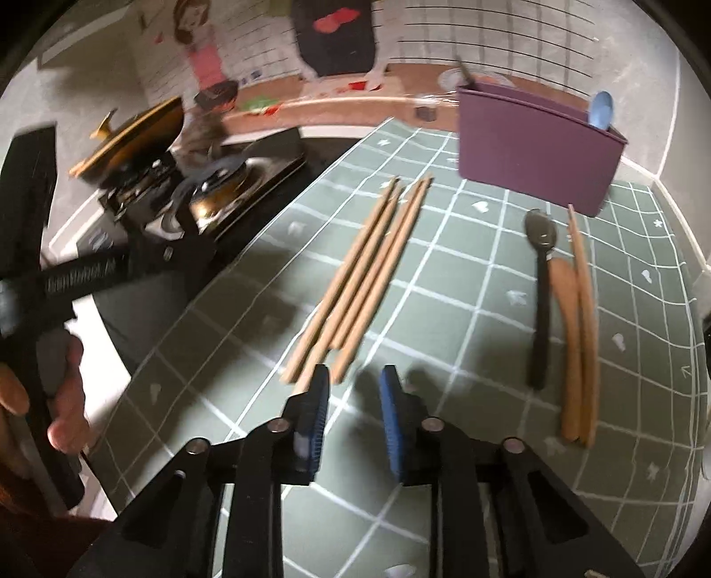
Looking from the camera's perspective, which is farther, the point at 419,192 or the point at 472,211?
the point at 419,192

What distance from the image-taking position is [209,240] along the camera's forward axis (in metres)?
0.155

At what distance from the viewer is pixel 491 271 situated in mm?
187

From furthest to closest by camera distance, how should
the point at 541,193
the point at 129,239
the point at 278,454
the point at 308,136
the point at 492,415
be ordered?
the point at 308,136 > the point at 541,193 > the point at 492,415 > the point at 129,239 > the point at 278,454

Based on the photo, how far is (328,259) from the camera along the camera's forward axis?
21.9 centimetres

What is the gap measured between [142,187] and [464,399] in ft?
2.398

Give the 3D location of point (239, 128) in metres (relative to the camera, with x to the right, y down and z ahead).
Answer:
(-0.285, -0.429, 0.538)

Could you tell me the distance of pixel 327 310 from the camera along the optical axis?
183 mm

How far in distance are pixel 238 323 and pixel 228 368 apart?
0.119 ft

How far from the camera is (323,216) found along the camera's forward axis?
253mm

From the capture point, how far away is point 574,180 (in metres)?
0.194

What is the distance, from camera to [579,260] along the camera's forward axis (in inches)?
6.71

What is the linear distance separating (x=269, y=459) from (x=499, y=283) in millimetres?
182

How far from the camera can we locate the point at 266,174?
325 millimetres

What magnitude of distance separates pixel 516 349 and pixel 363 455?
0.111 meters

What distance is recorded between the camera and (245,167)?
305 millimetres

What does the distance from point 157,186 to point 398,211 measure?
0.577 meters

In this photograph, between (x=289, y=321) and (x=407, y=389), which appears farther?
(x=289, y=321)

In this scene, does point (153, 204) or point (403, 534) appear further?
point (153, 204)

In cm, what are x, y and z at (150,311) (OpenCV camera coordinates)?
(-20.0, 0.9, 21.4)

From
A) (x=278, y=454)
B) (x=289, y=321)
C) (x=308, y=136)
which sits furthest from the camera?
(x=308, y=136)

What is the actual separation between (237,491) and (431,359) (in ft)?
0.425

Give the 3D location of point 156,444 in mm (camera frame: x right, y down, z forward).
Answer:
(-139, 100, 135)
